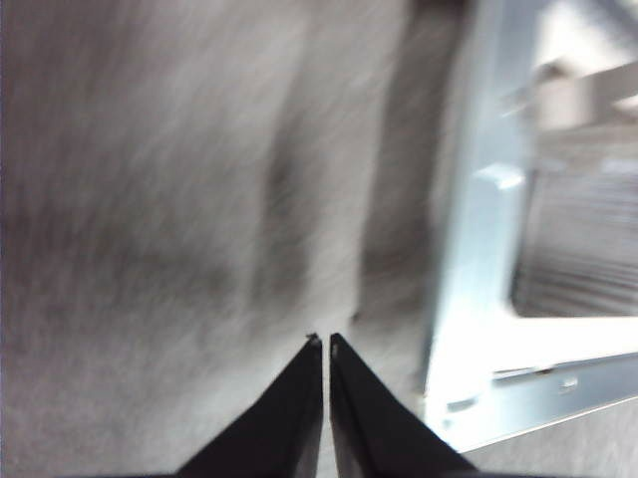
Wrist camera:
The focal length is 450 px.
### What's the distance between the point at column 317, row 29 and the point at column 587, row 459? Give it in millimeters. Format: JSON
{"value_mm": 336}

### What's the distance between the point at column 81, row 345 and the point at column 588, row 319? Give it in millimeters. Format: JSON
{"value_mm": 188}

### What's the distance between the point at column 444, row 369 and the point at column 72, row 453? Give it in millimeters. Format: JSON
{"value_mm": 101}

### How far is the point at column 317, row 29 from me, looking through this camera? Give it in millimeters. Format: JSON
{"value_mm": 144}

